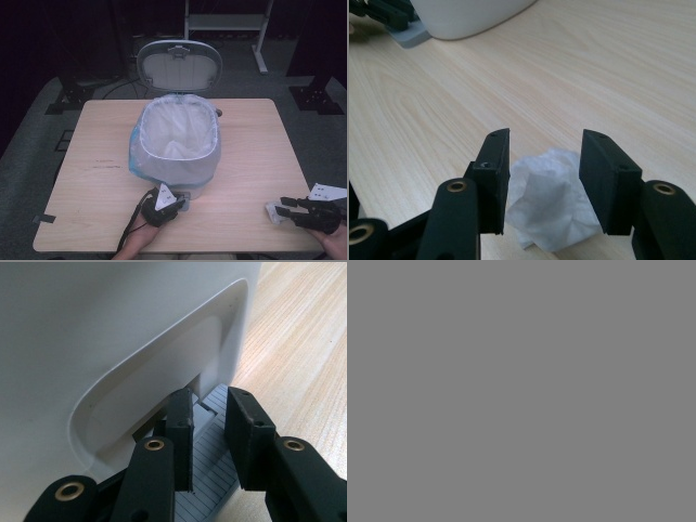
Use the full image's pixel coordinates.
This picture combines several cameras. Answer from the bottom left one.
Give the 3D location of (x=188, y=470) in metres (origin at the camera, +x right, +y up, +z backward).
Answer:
(0.005, -0.025, -0.074)

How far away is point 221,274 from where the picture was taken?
64 mm

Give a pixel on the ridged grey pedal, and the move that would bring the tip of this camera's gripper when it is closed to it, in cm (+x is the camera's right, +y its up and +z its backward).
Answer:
(205, 477), offset (-0.5, -2.7, 2.2)

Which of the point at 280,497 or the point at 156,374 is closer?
the point at 280,497

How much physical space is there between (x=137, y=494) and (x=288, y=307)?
18.6 cm

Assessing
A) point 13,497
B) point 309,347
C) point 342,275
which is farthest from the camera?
point 342,275

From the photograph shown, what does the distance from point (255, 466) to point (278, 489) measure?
0.44 inches

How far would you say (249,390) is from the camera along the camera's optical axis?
13.7 centimetres

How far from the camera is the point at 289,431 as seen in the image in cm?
11.9

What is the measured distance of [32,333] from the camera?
3.9 centimetres

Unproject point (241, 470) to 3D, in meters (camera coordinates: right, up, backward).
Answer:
(0.022, -0.026, -0.076)

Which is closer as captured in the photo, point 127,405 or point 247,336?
point 127,405

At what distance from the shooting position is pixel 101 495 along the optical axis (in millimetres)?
58

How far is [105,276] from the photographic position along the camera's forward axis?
0.042 meters

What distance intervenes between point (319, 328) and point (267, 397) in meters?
0.076

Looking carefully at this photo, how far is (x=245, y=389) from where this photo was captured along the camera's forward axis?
5.44 inches

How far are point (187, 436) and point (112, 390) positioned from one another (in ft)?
0.086

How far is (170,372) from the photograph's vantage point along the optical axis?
0.084 m
